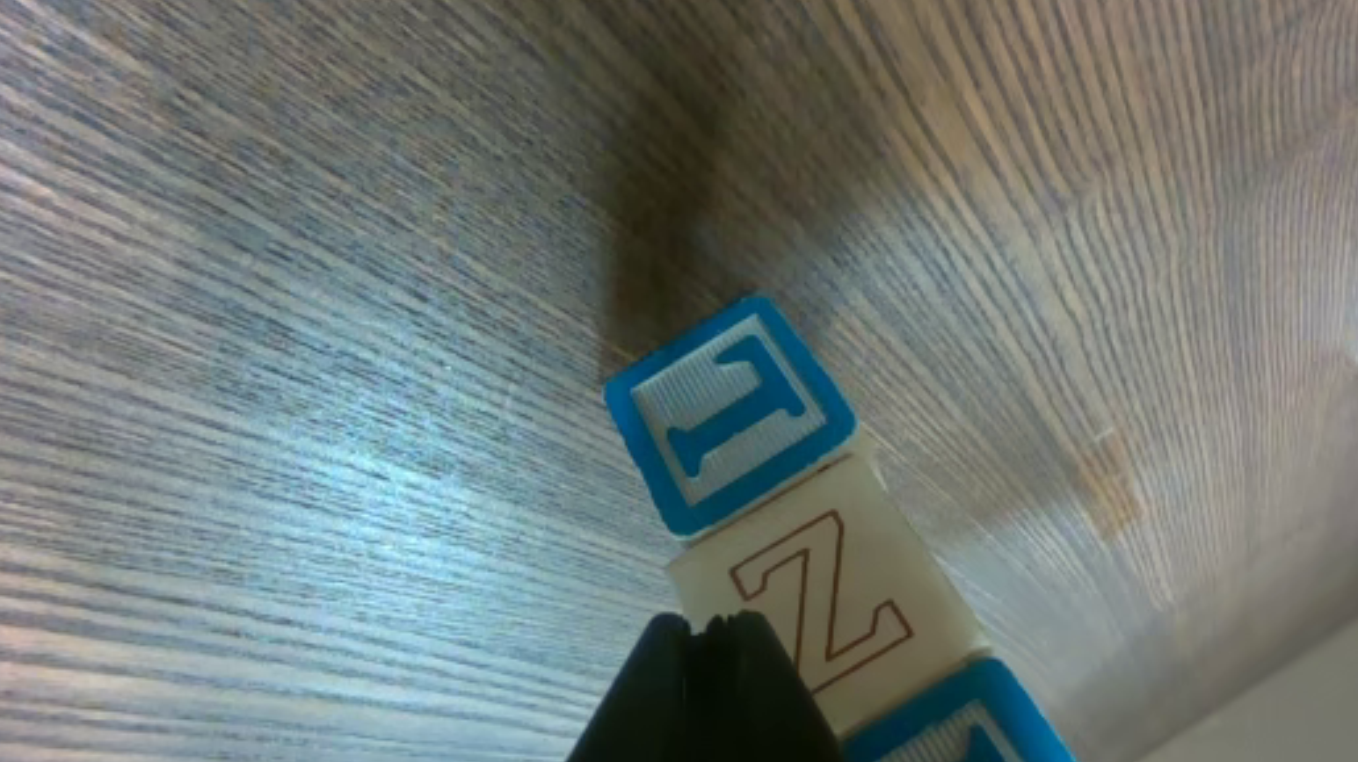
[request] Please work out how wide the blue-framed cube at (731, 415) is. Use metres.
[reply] 0.029 metres.
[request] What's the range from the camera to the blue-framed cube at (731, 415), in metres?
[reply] 0.118 metres.
